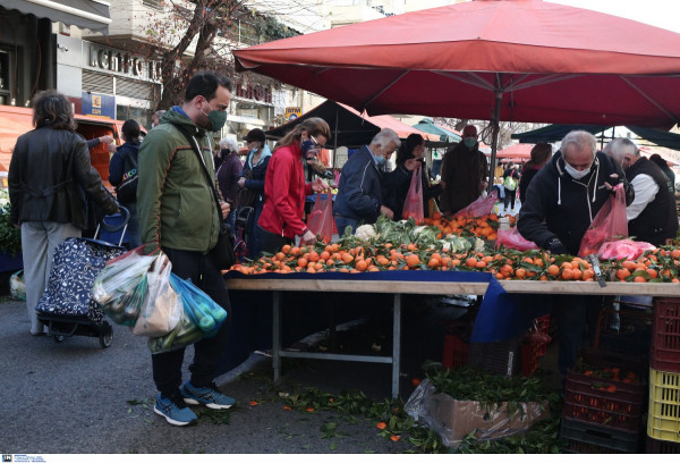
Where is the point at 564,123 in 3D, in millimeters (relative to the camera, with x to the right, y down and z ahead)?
(2911, -1400, 8688)

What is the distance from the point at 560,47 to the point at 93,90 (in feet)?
58.0

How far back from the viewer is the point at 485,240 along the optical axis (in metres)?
6.13

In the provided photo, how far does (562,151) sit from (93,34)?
59.3ft

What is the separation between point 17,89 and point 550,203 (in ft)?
44.2

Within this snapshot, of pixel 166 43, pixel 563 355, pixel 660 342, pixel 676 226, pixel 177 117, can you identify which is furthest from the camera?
pixel 166 43

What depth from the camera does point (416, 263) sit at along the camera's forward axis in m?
4.29

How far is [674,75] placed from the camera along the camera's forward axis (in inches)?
173

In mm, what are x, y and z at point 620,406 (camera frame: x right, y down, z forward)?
(1432, 894, 3428)

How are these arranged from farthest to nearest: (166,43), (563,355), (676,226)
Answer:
(166,43), (676,226), (563,355)

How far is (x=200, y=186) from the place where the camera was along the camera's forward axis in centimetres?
386

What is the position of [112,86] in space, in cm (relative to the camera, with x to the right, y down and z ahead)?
(-688, -437, 2033)

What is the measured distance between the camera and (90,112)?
736 inches

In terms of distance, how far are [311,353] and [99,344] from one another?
213cm

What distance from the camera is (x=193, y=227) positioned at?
3.79m

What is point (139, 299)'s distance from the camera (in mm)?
3447

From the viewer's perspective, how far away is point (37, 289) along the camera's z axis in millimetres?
5699

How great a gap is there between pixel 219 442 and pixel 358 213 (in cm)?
298

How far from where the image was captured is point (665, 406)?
10.4 ft

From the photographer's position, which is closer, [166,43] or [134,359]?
[134,359]

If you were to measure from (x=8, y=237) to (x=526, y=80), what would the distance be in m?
5.77

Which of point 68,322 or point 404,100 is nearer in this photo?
point 68,322
